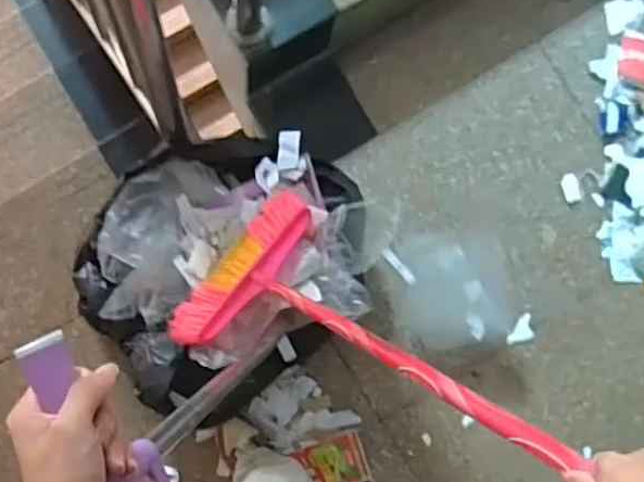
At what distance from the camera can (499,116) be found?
152.4 cm

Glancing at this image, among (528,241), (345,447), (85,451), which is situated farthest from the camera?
(528,241)

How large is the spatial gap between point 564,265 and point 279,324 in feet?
2.34

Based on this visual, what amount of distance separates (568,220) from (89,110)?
111.8 centimetres

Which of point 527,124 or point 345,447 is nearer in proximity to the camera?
point 345,447

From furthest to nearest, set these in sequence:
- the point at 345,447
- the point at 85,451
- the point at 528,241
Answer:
1. the point at 528,241
2. the point at 345,447
3. the point at 85,451

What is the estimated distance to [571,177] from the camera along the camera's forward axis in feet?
4.92

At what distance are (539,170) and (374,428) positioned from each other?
657 mm

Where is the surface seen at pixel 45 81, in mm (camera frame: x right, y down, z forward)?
(-686, -379, 1621)

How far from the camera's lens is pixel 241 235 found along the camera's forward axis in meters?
1.14

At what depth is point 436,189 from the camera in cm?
145.7

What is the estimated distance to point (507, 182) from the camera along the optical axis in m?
1.49

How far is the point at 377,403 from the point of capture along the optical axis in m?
1.37

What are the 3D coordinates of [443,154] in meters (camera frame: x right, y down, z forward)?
(0.251, -0.170, 1.484)

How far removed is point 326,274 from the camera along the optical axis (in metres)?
1.07

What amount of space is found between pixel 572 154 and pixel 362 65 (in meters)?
0.49

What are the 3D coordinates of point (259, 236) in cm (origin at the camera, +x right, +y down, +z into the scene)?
(-11.0, -0.2, 110.2)

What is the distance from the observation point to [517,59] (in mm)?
1560

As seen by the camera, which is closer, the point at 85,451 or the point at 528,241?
the point at 85,451

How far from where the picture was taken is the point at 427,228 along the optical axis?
1.43 metres

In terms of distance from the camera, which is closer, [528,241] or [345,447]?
[345,447]

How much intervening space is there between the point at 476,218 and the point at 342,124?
353 millimetres

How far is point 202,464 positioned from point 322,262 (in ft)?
1.76
